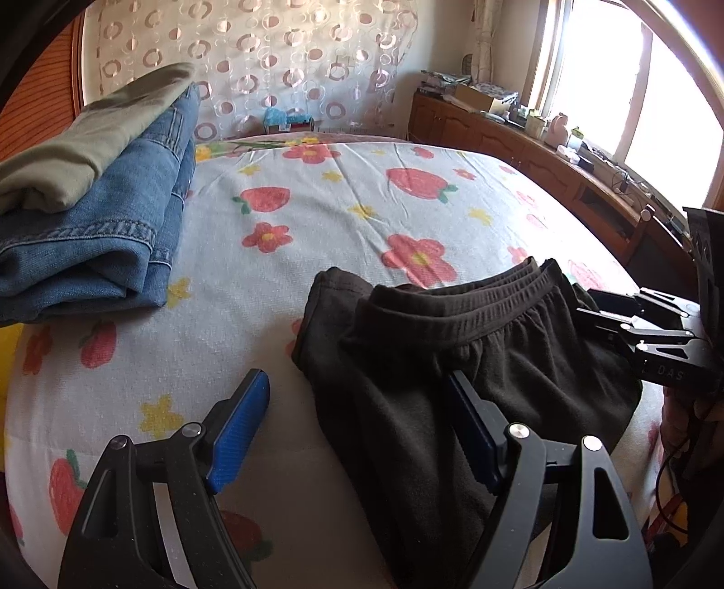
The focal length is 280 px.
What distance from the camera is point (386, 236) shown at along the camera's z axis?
0.612 feet

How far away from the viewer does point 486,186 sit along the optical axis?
28.1cm

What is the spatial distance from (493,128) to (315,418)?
1543 millimetres

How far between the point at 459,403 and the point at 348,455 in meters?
0.045

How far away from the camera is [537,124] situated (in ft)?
3.329

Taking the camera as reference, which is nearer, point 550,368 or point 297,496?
point 297,496

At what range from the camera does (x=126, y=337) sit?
11.2 centimetres

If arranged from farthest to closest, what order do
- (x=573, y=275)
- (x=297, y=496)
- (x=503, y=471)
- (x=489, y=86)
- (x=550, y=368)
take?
(x=489, y=86)
(x=573, y=275)
(x=550, y=368)
(x=297, y=496)
(x=503, y=471)

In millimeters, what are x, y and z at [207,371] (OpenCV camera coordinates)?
(-65, 29, 110)

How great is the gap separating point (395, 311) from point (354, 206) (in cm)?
13.0

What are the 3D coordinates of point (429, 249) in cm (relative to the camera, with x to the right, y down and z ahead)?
(5.1, -3.9, 18.3)

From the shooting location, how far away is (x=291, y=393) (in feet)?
0.362

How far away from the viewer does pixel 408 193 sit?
23.4cm

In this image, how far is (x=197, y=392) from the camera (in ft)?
0.339

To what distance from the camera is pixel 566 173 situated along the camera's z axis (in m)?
0.826

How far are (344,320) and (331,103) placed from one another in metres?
1.805
